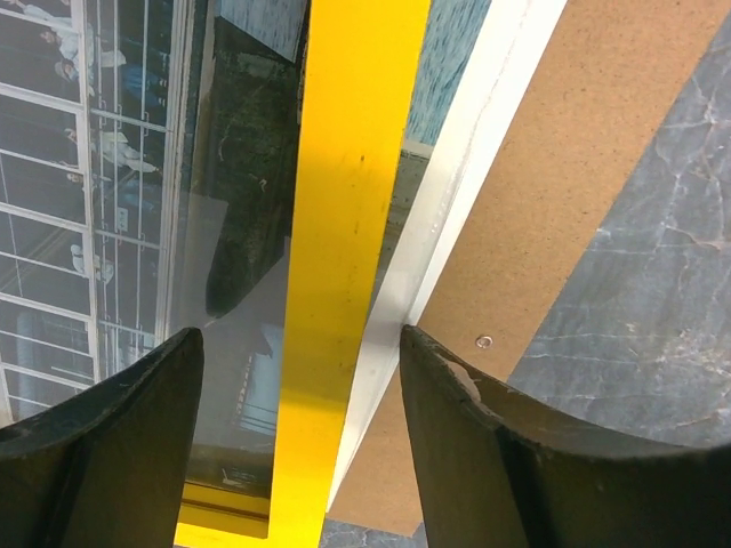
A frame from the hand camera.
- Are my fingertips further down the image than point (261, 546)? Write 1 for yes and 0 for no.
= 0
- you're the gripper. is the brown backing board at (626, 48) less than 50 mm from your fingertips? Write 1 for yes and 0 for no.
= 0
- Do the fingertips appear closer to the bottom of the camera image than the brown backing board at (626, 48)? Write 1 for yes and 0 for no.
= 1
